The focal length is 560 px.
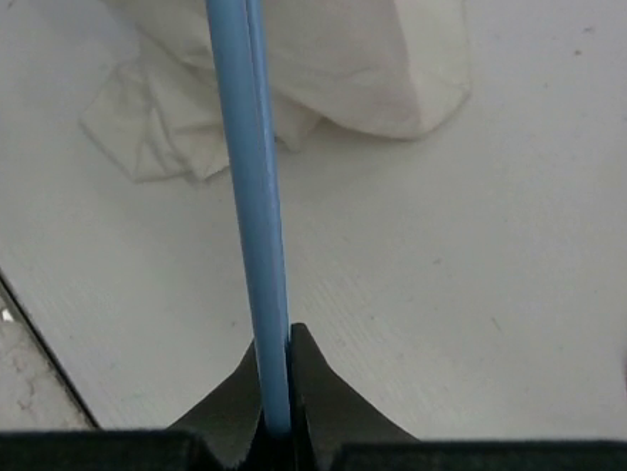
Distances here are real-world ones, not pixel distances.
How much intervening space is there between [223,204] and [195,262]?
0.164ft

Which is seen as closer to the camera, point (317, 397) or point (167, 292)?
point (317, 397)

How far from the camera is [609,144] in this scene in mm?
480

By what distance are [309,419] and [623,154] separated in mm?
484

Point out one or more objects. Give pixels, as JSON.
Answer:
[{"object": "t-shirt", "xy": [351, 17]}, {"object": "hanger", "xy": [245, 160]}]

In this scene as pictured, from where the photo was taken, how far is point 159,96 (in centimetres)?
39.5

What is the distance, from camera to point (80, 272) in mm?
400

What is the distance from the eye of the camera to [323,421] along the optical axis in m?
0.08

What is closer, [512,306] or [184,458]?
[184,458]

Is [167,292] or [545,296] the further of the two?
[545,296]

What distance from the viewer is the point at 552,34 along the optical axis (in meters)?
0.50

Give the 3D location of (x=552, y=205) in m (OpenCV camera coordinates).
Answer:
(0.192, -0.024, 0.458)

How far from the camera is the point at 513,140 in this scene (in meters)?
0.47

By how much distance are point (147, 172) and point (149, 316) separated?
0.11 metres

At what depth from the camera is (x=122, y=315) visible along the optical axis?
39.6cm

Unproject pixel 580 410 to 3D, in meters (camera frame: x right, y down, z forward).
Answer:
(0.198, 0.130, 0.416)

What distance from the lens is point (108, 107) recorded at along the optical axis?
1.426 feet

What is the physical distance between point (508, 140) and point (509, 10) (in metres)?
0.13
